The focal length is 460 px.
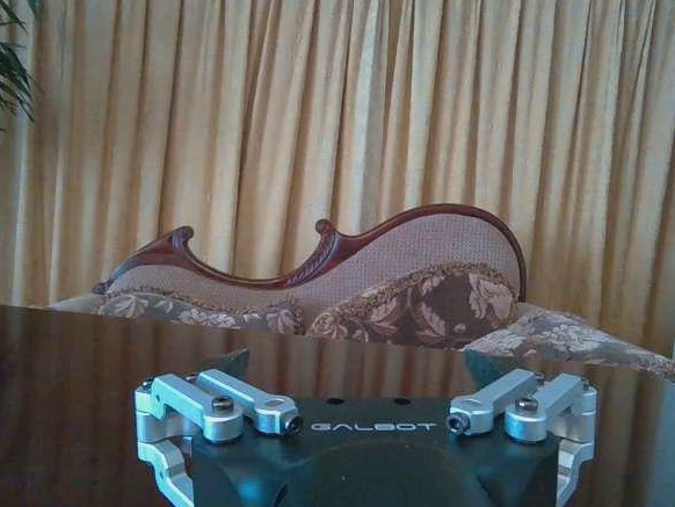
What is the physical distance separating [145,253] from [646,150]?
8.069 ft

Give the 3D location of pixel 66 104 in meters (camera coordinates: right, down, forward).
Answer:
(-1.385, -0.761, 2.296)

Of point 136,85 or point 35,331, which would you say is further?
point 136,85

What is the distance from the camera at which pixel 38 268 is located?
2347 millimetres

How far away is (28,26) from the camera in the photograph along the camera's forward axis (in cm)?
225.3

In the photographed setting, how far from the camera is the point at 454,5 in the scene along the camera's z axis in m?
2.274

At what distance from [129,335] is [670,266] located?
8.706 feet

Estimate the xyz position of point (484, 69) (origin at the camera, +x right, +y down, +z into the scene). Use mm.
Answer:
(745, -938, 2295)

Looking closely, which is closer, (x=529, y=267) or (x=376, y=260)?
(x=376, y=260)

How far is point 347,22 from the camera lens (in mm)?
2255

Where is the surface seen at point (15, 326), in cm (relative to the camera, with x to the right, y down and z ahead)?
(-38.9, 8.8, 54.2)

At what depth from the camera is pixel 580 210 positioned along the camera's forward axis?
7.659ft

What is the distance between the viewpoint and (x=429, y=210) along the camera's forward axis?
178.5cm

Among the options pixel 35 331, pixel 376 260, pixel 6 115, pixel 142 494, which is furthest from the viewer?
pixel 6 115

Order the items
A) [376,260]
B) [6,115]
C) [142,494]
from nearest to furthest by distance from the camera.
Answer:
[142,494] → [376,260] → [6,115]

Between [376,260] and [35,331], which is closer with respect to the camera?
[35,331]

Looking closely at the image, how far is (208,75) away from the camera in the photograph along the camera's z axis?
90.35 inches

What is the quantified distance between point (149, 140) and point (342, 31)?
112.6 centimetres

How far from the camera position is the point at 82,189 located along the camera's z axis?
2332 millimetres

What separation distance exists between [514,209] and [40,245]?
2463mm

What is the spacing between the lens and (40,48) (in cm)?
227.7

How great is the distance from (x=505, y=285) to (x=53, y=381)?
141.1 centimetres

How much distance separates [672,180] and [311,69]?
1915 mm
